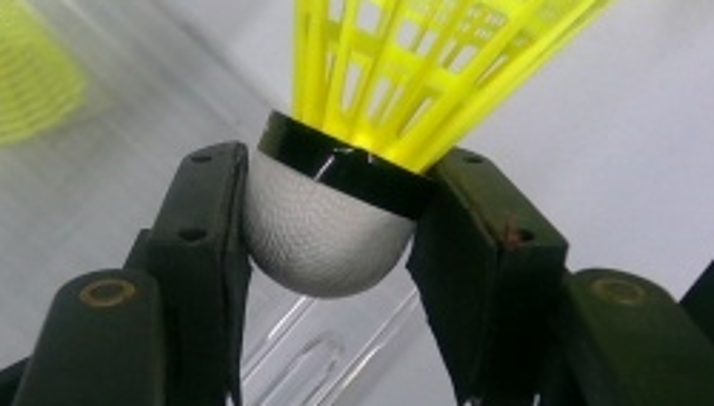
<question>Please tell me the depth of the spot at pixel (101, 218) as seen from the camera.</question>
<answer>20.5 cm</answer>
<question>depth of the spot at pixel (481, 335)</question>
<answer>8.3 cm</answer>
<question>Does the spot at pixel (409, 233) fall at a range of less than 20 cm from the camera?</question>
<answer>yes</answer>
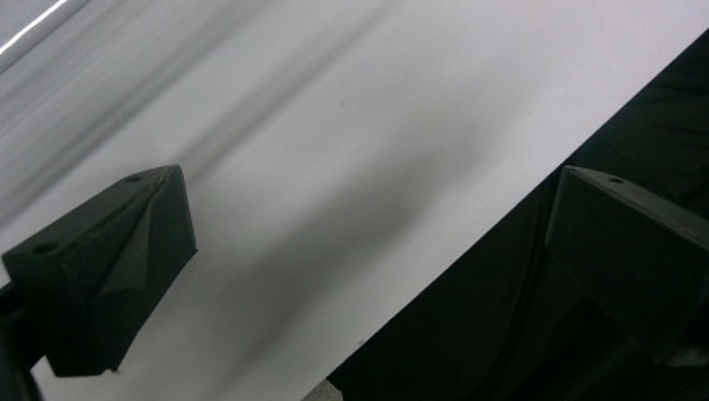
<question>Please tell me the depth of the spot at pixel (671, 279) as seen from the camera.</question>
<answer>6.4 cm</answer>
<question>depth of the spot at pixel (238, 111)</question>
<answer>9.4 cm</answer>
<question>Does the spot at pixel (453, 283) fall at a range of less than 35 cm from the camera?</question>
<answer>yes</answer>
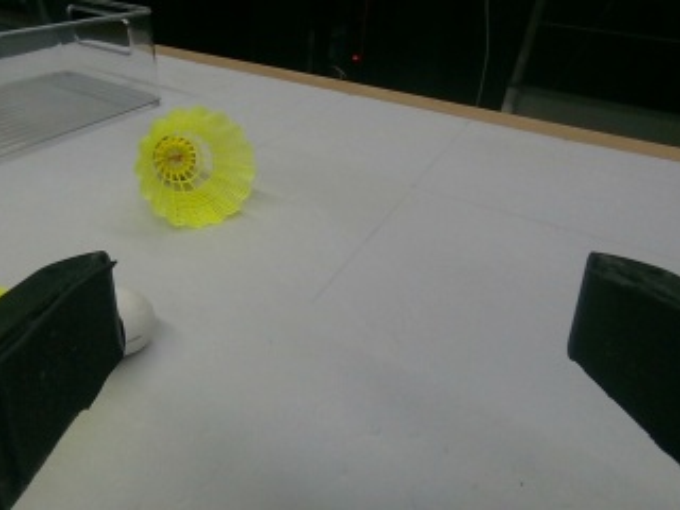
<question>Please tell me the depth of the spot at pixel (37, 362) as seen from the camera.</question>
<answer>5.8 cm</answer>
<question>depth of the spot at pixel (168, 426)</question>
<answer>15.5 cm</answer>
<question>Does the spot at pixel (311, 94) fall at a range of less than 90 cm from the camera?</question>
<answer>yes</answer>
